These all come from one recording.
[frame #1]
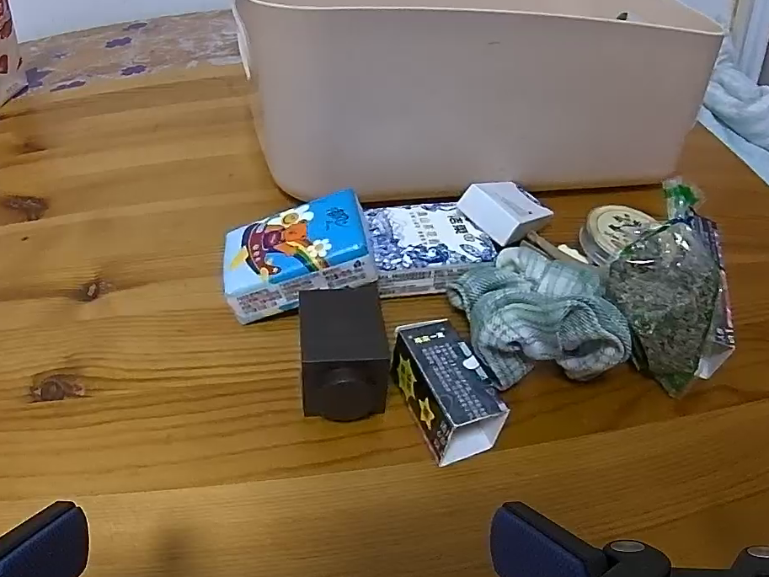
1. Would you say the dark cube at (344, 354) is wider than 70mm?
No.
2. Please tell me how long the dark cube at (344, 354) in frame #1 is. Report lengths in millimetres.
52mm.
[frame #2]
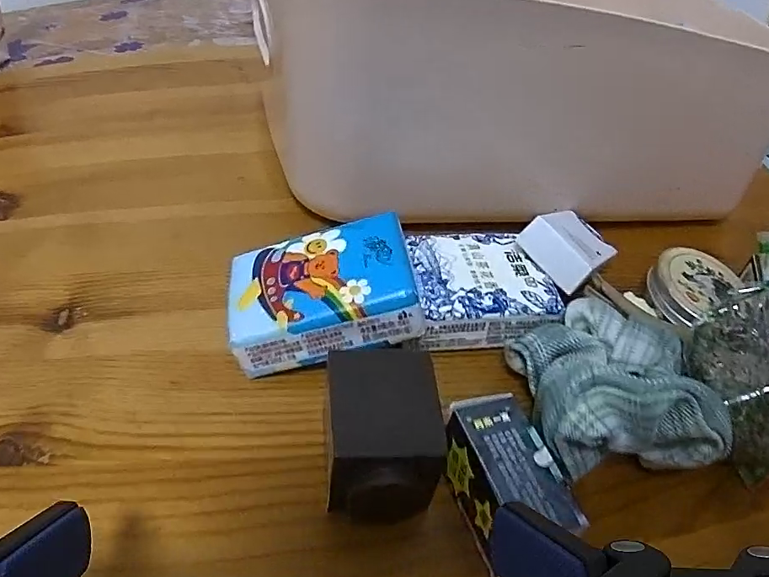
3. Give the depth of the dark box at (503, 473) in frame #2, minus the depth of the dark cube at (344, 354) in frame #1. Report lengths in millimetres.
-52mm.
